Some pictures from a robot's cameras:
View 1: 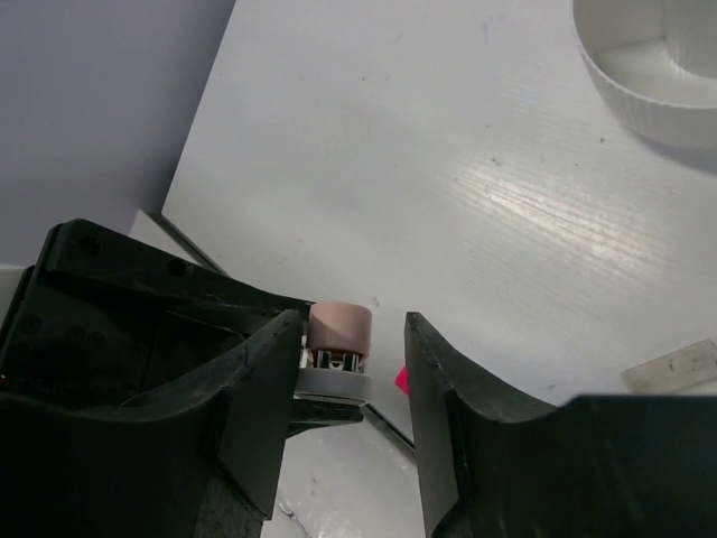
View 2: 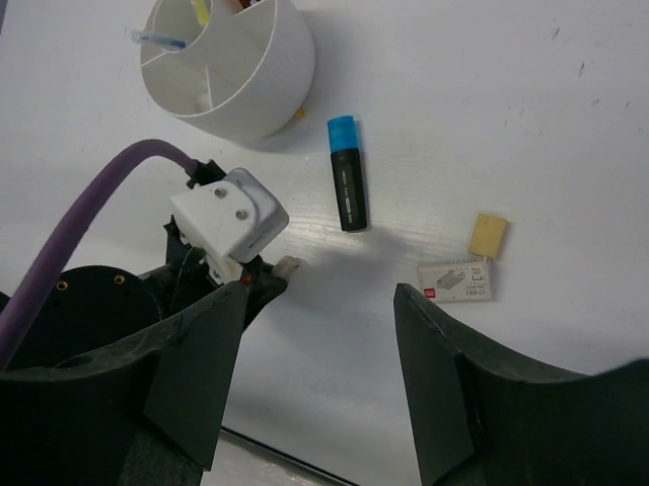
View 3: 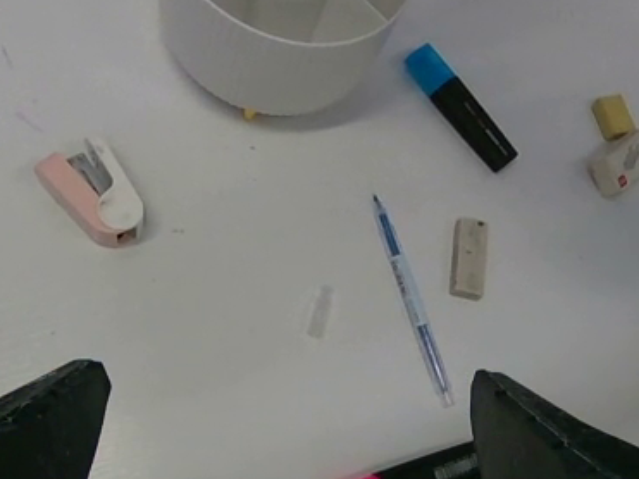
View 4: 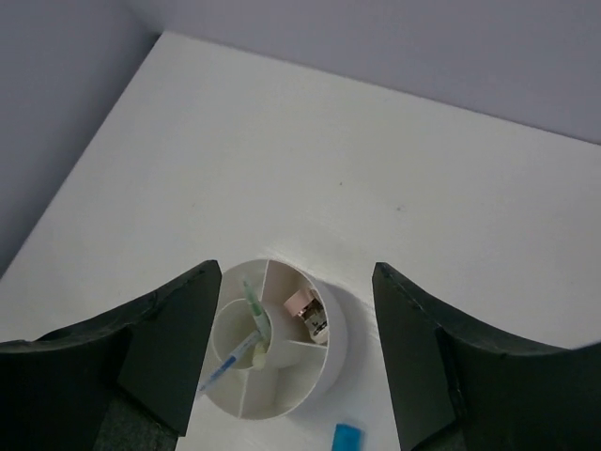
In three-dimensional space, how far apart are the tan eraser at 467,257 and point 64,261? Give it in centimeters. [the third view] 25.3 cm.
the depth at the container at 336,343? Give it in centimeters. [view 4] 33.9 cm.
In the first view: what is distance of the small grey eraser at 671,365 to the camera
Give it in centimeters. 27.0 cm.
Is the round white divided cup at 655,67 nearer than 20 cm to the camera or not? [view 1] No.
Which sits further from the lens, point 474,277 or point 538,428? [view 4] Point 474,277.
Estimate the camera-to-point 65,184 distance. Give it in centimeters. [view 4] 66.6 cm.
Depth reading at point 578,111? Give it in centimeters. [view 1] 31.8 cm.
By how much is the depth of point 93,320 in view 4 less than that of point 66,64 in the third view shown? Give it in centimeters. 34.8 cm.
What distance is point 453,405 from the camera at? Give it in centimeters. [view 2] 7.4 cm.
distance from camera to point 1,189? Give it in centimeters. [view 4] 64.7 cm.
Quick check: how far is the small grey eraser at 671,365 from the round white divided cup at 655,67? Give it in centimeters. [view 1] 18.7 cm.
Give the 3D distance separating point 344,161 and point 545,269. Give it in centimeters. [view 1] 22.2 cm.
